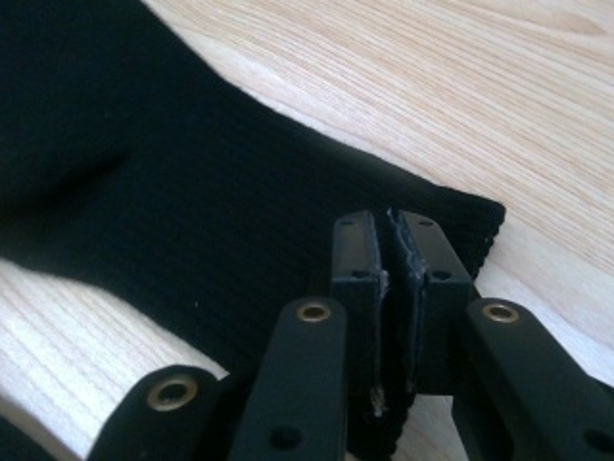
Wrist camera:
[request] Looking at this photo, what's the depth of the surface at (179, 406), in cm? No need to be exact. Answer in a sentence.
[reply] The surface at (179, 406) has a depth from the camera of 6 centimetres.
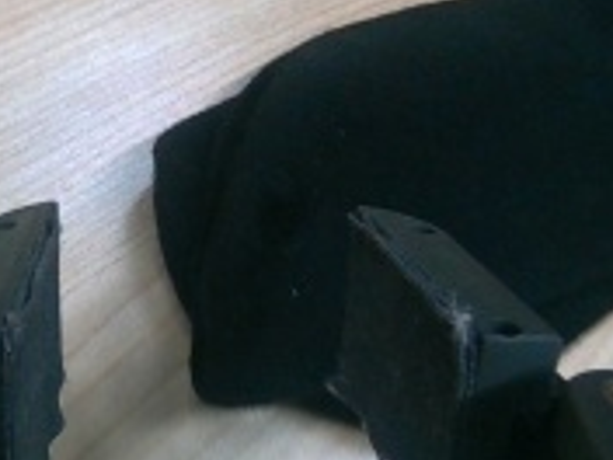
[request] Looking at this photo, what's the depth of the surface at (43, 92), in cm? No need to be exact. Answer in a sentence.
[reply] The surface at (43, 92) has a depth from the camera of 16 centimetres.
